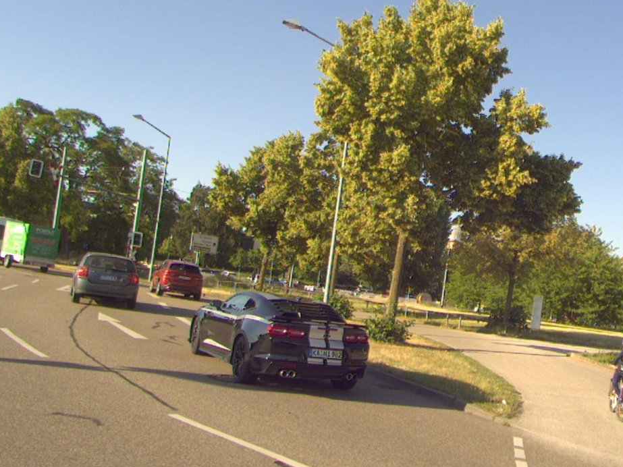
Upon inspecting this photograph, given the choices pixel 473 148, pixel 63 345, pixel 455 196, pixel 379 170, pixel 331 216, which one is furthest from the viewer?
pixel 331 216

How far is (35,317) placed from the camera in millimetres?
15728

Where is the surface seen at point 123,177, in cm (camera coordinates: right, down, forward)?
(-1789, -514, 7149)

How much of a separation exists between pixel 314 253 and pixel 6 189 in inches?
1339

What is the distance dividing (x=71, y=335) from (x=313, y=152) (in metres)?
17.0

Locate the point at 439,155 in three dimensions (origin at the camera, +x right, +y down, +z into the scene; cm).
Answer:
(383, -223, 1953)

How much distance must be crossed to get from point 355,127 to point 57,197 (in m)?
41.6

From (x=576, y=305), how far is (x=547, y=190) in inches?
1734

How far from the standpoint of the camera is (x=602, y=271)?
188ft

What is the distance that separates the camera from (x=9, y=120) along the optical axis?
57989 millimetres

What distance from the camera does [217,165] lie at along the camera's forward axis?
1512 inches

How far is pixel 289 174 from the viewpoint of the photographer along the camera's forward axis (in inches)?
1172

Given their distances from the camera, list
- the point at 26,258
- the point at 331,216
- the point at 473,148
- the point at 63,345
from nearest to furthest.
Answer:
1. the point at 63,345
2. the point at 473,148
3. the point at 331,216
4. the point at 26,258

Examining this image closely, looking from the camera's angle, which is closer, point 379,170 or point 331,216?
point 379,170

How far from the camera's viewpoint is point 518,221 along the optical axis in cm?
1786

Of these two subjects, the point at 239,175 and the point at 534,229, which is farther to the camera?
the point at 239,175

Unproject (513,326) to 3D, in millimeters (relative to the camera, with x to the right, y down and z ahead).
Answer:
(10013, 4384, 31532)

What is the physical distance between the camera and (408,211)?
16.9 metres

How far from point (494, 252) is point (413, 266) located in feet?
36.2

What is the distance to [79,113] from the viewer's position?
221 feet

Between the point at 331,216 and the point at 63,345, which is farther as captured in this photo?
the point at 331,216

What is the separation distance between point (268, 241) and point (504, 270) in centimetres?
1406

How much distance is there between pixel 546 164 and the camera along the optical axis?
61.3ft
